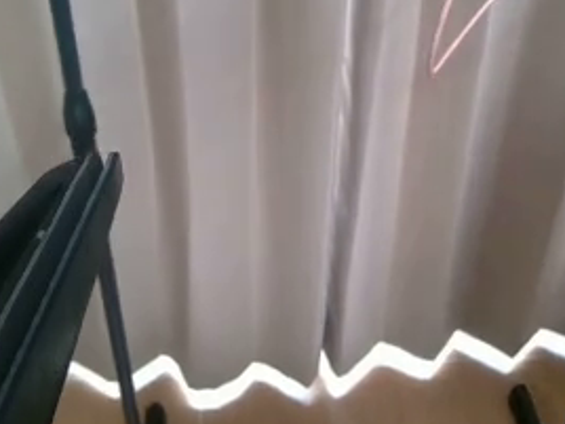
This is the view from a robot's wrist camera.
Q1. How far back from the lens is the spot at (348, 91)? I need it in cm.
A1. 102.3 cm

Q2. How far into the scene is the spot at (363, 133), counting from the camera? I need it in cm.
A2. 106.2 cm

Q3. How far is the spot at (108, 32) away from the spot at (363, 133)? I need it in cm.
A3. 39.8 cm

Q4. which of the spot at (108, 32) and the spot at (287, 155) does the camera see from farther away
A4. the spot at (287, 155)

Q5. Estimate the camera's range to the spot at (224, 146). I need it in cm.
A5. 107.1 cm

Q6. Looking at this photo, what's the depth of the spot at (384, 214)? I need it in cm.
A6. 120.0 cm

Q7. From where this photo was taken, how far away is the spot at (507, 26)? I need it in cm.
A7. 97.8 cm

